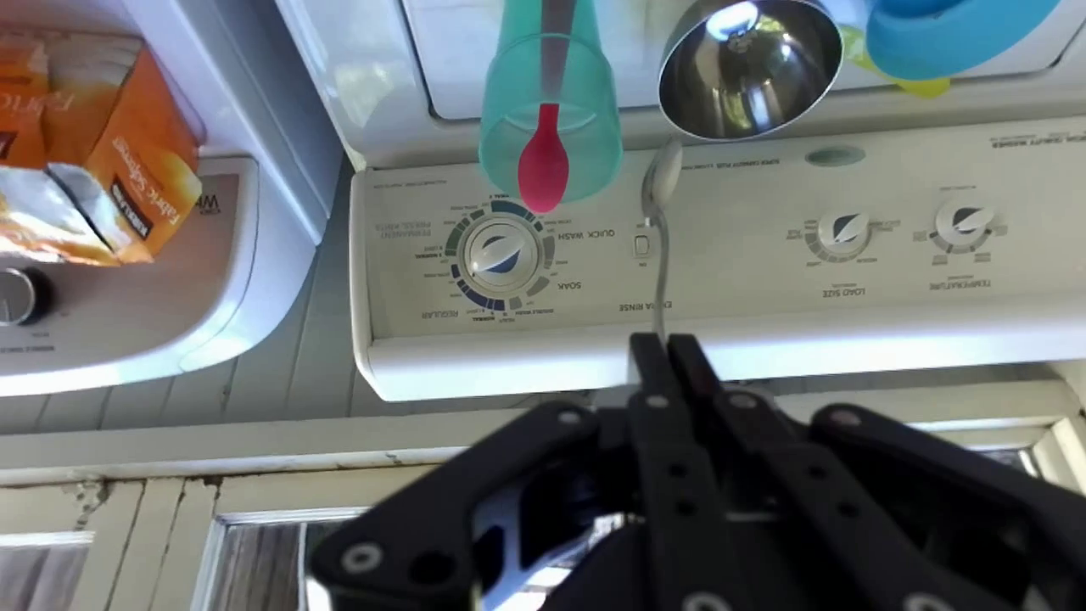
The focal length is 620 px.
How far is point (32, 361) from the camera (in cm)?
54.6
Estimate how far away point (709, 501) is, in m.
0.090
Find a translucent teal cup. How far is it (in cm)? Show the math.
Location: (526, 86)
Edge pixels: (484, 100), (616, 100)
Size in the image = 616 - 484 = 132 px
Real size ~ 8.1 cm
Distance from the camera = focal length * real size / size in the image = 620 * 8.1 / 132 = 38.0 cm
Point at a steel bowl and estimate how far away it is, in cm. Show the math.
Location: (756, 49)
Edge pixels: (661, 70), (839, 70)
Size in the image = 839 - 661 = 178 px
Real size ~ 11.9 cm
Distance from the camera = focal length * real size / size in the image = 620 * 11.9 / 178 = 41.4 cm
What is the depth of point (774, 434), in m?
0.116
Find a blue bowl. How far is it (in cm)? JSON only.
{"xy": [933, 36], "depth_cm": 44.6}
